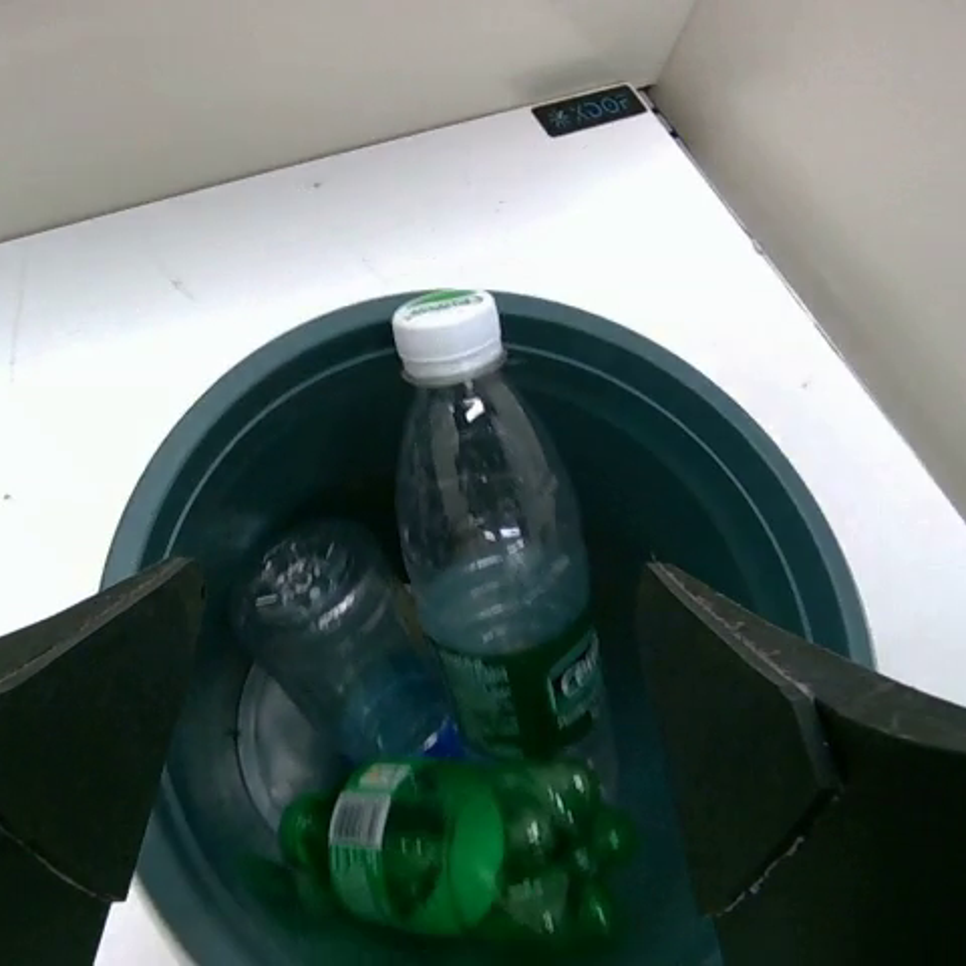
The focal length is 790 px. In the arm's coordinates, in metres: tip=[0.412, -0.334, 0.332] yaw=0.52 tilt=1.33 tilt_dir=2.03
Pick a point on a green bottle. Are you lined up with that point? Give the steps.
Green bottle: at (429, 846)
Spot straight below the gripper: (313, 720)
Error right in the image ≈ 0.031 m
Error up in the image ≈ -0.044 m
Image right, in the arm's axes = (cos(yaw), sin(yaw)) = (cos(0.52), sin(0.52)) = (0.868, 0.497)
Image up, in the arm's axes = (-sin(yaw), cos(yaw)) = (-0.497, 0.868)
Move = error right × image right + error up × image up = 0.031 × (0.868, 0.497) + (-0.044) × (-0.497, 0.868) = (0.049, -0.023) m
New position = tip + move = (0.412, -0.334) + (0.049, -0.023) = (0.461, -0.357) m
Distance to move = √(0.049² + (-0.023)²) = 0.054 m
Lined up (within 0.02 m)? 0.054 ≥ 0.02, so no
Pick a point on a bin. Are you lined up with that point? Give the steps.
Bin: at (685, 484)
Spot straight below the gripper: (313, 720)
Error right in the image ≈ 0.134 m
Error up in the image ≈ 0.089 m
Image right, in the arm's axes = (cos(yaw), sin(yaw)) = (cos(0.52), sin(0.52)) = (0.868, 0.497)
Image up, in the arm's axes = (-sin(yaw), cos(yaw)) = (-0.497, 0.868)
Move = error right × image right + error up × image up = 0.134 × (0.868, 0.497) + 0.089 × (-0.497, 0.868) = (0.072, 0.144) m
New position = tip + move = (0.412, -0.334) + (0.072, 0.144) = (0.484, -0.190) m
Distance to move = √(0.072² + 0.144²) = 0.161 m
Lined up (within 0.02 m)? 0.161 ≥ 0.02, so no
